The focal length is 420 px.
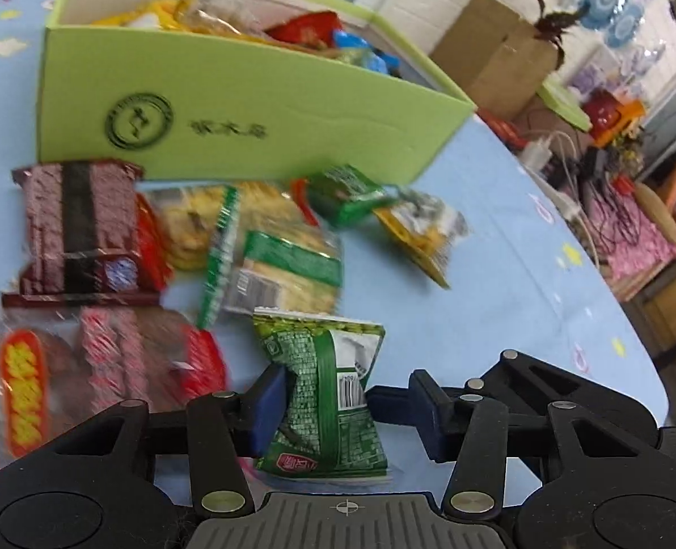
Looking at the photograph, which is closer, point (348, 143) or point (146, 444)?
point (146, 444)

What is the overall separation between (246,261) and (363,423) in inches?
3.23

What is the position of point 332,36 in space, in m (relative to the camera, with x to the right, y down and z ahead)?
(-0.006, -0.183, 0.288)

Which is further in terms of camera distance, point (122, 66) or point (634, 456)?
point (122, 66)

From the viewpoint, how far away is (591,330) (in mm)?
384

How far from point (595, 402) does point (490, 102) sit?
3.143ft

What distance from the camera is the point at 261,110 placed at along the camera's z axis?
215 mm

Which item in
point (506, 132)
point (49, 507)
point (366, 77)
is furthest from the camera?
point (506, 132)

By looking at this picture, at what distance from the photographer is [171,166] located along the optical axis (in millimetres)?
217

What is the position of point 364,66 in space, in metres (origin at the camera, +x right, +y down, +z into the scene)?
(0.018, -0.148, 0.274)

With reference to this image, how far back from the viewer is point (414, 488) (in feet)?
0.606

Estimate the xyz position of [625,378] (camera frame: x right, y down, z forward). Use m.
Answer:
(0.309, 0.111, 0.369)

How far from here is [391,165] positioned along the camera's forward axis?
31.0 cm

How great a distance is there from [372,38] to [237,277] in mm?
301

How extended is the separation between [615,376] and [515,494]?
236mm

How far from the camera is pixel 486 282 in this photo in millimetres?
326

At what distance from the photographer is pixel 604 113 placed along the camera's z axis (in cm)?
136.4

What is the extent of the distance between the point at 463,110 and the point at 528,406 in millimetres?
218

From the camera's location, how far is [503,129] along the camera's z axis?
922mm

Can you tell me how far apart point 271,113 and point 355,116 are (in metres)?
0.057

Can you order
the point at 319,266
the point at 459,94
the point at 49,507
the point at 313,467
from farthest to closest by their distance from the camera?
the point at 459,94
the point at 319,266
the point at 313,467
the point at 49,507

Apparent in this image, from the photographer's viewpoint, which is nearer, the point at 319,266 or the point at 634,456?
the point at 634,456

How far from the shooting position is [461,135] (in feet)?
1.674
